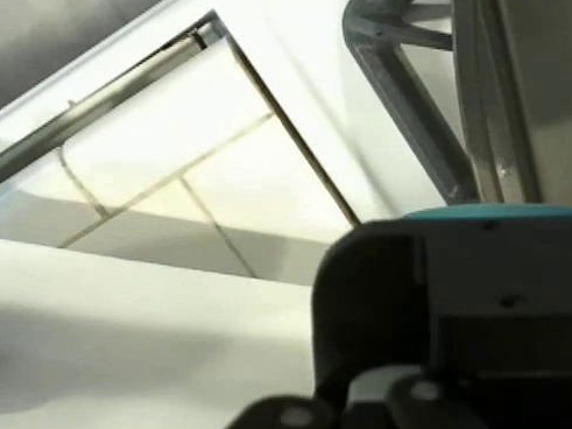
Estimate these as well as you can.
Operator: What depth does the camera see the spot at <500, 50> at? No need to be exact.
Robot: 15 inches.
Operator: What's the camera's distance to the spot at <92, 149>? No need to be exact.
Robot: 18 inches.
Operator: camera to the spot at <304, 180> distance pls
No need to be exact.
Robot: 18 inches.
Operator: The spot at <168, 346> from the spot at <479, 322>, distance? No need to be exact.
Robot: 13 inches.
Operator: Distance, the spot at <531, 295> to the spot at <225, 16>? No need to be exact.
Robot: 13 inches.
